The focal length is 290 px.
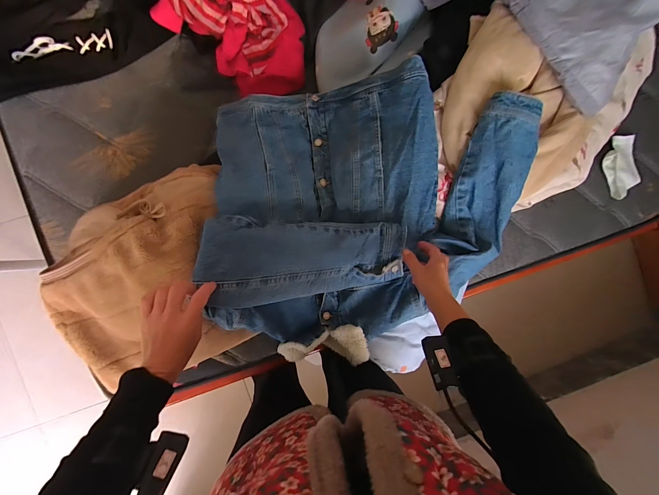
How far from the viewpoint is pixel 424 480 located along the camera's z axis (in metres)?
0.191

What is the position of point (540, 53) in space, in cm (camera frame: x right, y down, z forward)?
(41.7, -38.3, 56.9)

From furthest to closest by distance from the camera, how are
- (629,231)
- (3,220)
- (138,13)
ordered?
(3,220), (629,231), (138,13)

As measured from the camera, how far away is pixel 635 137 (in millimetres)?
840

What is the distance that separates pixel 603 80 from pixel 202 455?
1.669 m

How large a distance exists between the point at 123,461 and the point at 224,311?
0.791 ft

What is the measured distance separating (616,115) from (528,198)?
33.8 centimetres

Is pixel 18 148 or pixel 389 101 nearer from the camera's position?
pixel 389 101

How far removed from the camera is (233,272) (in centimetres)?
46.0

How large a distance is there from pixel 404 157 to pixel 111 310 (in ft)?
2.110

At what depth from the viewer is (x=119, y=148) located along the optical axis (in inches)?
27.91

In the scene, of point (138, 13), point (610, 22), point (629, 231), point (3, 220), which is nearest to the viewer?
point (610, 22)

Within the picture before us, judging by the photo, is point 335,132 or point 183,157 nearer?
point 335,132

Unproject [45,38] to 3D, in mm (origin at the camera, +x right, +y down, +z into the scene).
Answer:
(-651, -479, 661)

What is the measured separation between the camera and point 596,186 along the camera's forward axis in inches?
32.19

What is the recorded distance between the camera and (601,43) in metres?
0.541

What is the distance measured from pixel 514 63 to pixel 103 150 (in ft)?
3.083

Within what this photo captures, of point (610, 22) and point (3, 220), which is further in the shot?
point (3, 220)

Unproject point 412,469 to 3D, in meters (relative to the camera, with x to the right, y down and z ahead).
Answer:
(0.056, 0.149, 0.193)

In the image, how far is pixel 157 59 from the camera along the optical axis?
2.342 ft

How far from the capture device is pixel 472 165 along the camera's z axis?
1.952ft

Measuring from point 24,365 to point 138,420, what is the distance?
136.7cm

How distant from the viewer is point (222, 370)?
0.750 m
